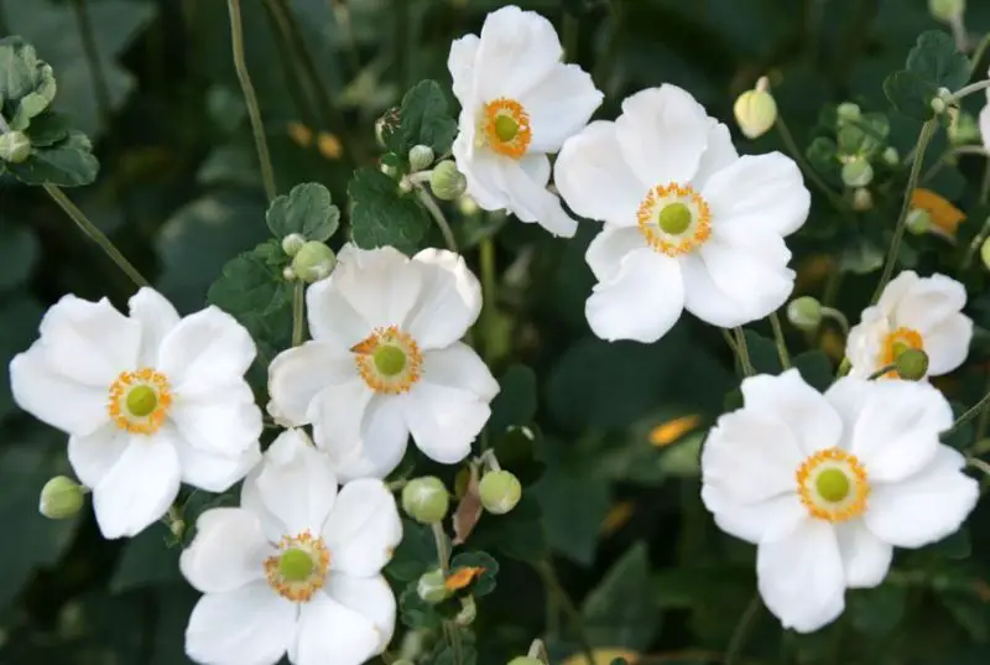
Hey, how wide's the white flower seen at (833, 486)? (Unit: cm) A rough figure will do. 6
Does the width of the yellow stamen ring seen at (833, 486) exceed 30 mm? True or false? False.
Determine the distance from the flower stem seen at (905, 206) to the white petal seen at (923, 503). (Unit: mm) 87
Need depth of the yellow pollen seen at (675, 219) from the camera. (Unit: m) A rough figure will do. 0.48
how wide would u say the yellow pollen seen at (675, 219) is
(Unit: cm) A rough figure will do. 2
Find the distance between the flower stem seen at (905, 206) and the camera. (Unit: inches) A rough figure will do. 19
